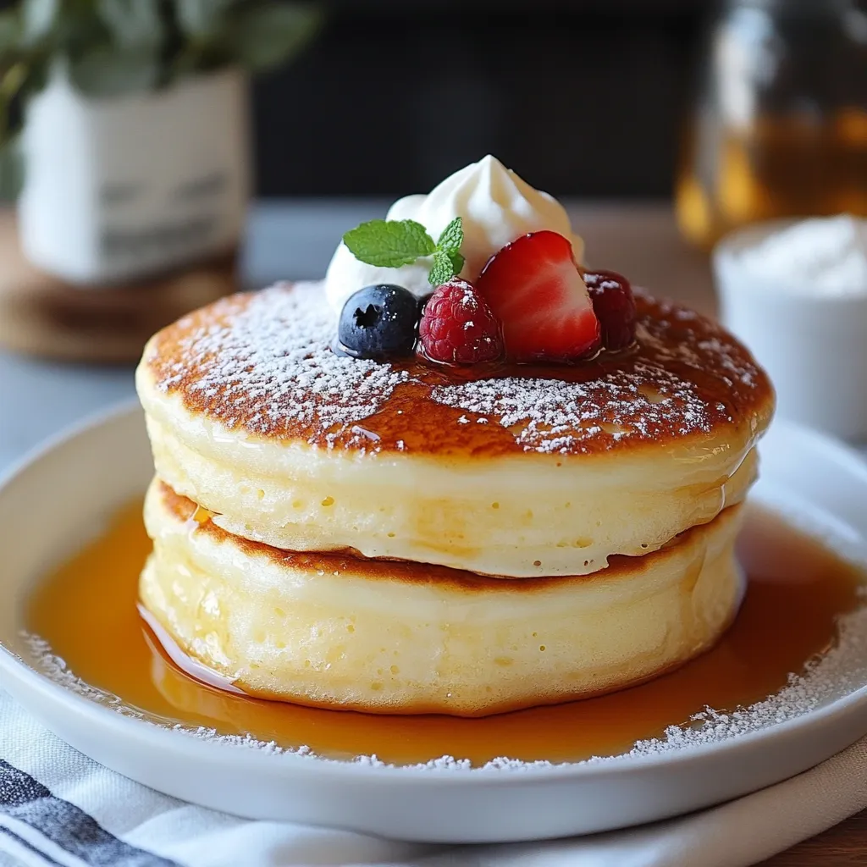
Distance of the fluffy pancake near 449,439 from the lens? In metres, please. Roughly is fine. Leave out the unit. 0.34
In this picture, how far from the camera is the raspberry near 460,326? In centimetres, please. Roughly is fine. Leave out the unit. 36
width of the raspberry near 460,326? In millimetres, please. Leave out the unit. 16
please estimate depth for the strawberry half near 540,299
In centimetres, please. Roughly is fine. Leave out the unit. 36
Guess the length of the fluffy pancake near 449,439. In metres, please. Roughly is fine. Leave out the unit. 0.11
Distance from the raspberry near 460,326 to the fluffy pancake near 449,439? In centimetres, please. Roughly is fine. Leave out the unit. 3
